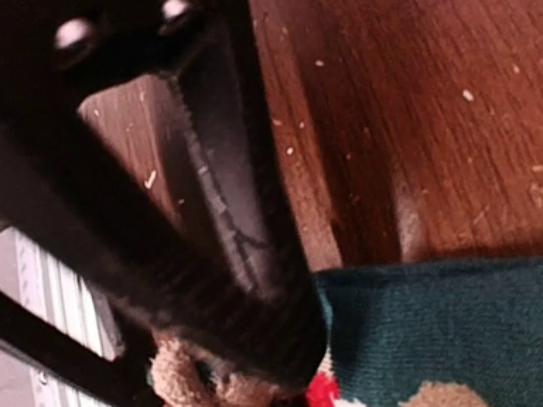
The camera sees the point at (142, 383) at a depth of 10 centimeters.
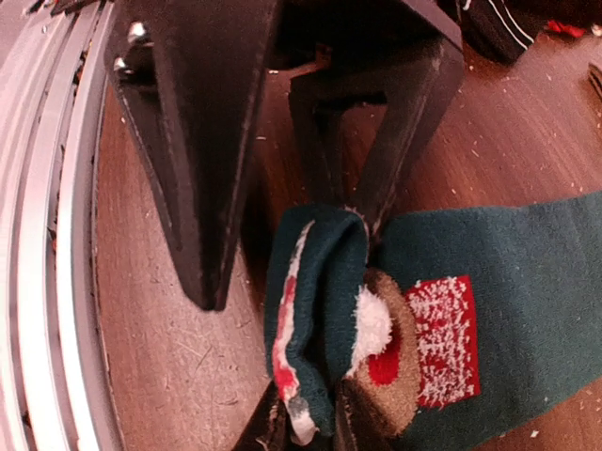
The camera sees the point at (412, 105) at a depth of 8 centimeters.
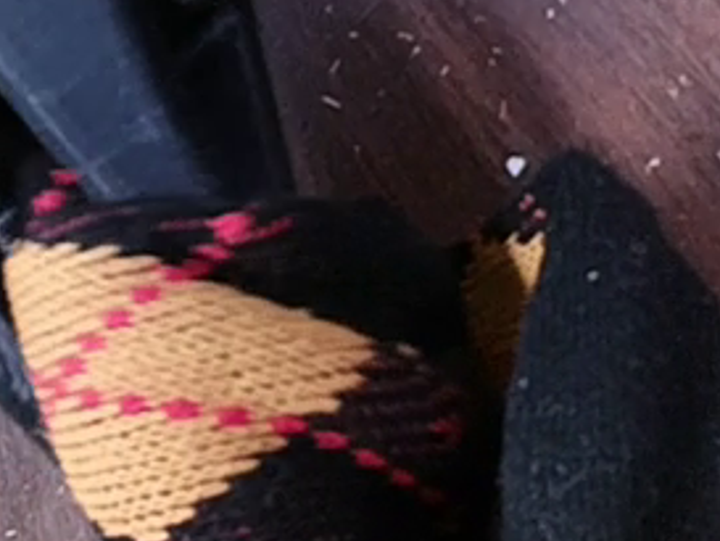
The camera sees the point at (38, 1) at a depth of 8 centimeters.
